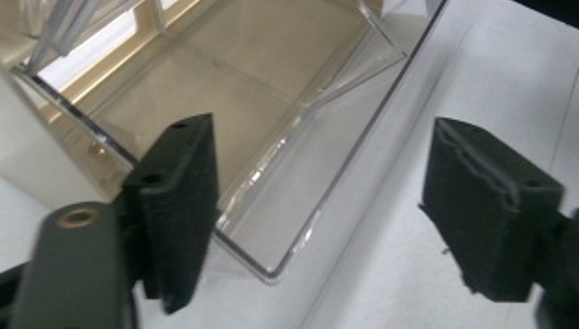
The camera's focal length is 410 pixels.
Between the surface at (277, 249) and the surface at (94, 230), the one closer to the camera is the surface at (94, 230).
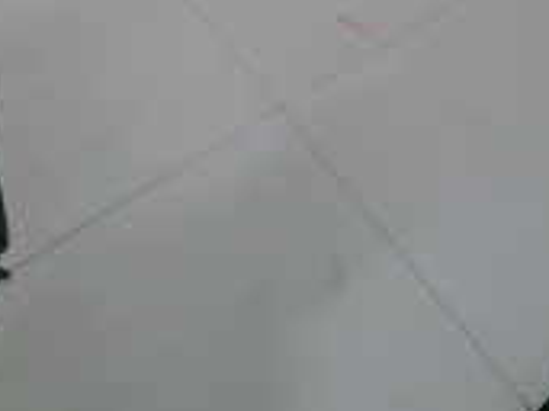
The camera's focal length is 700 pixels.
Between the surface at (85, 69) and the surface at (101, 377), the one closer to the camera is the surface at (101, 377).
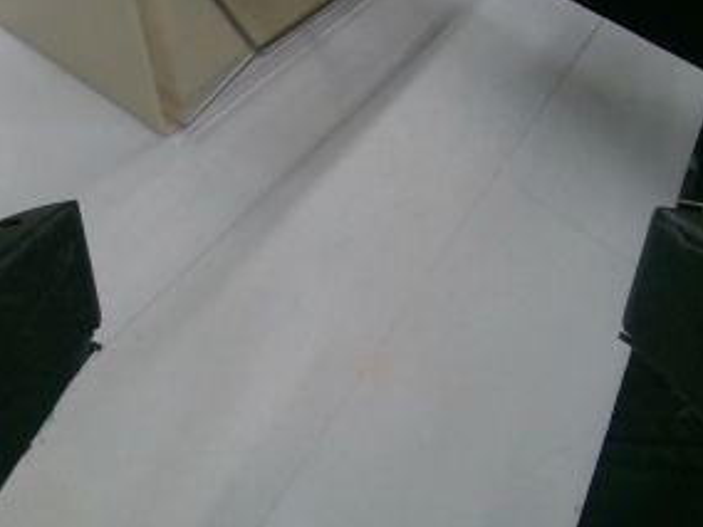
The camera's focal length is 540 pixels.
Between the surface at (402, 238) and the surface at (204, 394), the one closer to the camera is the surface at (204, 394).
